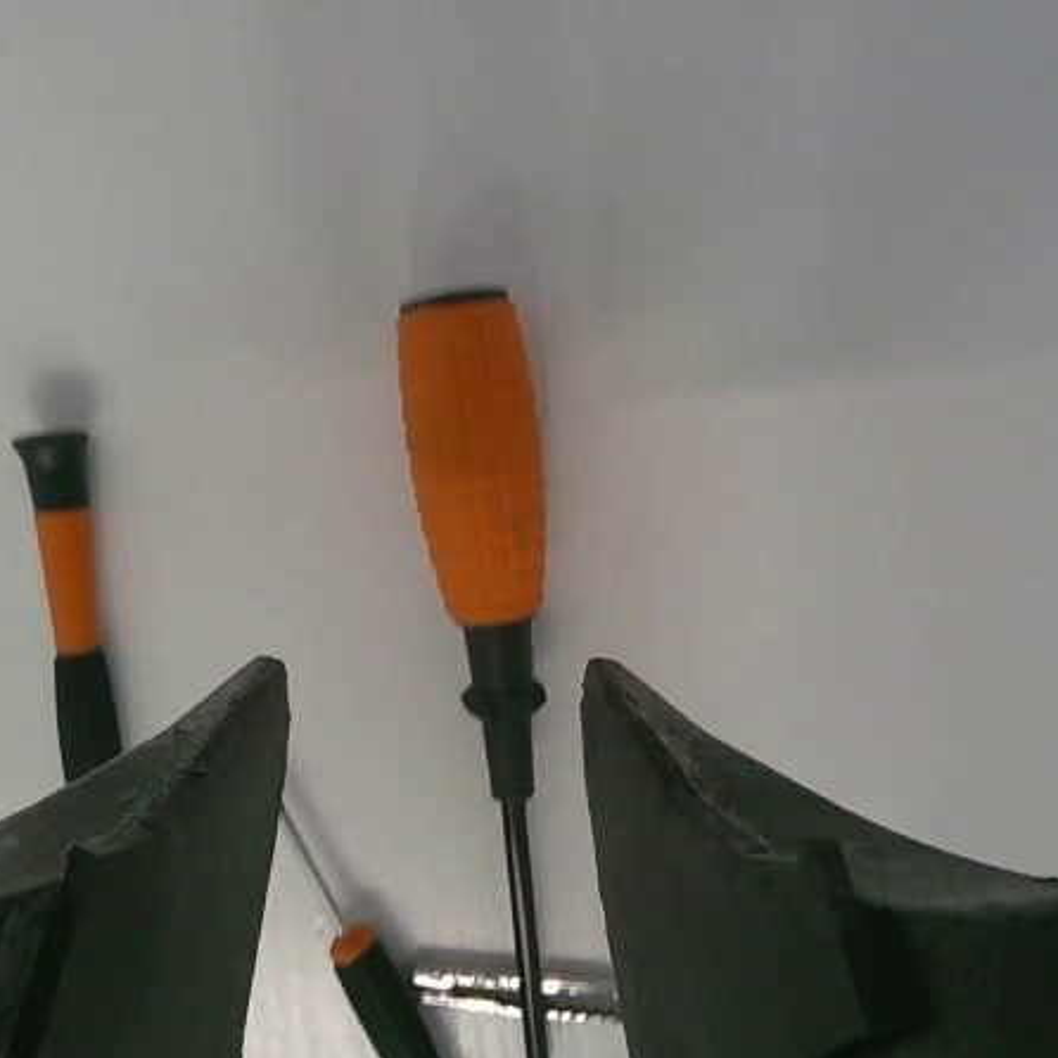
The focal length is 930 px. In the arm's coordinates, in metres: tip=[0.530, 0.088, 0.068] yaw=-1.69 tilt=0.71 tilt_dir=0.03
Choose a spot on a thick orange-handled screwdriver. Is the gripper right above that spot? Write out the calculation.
Thick orange-handled screwdriver: at (466, 378)
Spot straight below the gripper: (456, 618)
Offset right in the image ≈ 0.001 m
Offset up in the image ≈ 0.047 m
Image right, in the arm's axes = (cos(yaw), sin(yaw)) = (cos(-1.69), sin(-1.69)) = (-0.119, -0.993)
Image up, in the arm's axes = (-sin(yaw), cos(yaw)) = (0.993, -0.119)
Move = offset right × image right + offset up × image up = 0.001 × (-0.119, -0.993) + 0.047 × (0.993, -0.119) = (0.047, -0.007) m
Goal = tip + move = (0.530, 0.088) + (0.047, -0.007) = (0.577, 0.081) m
Distance to move = √(0.047² + (-0.007)²) = 0.048 m
Lined up (within 0.02 m)? 0.048 ≥ 0.02, so no
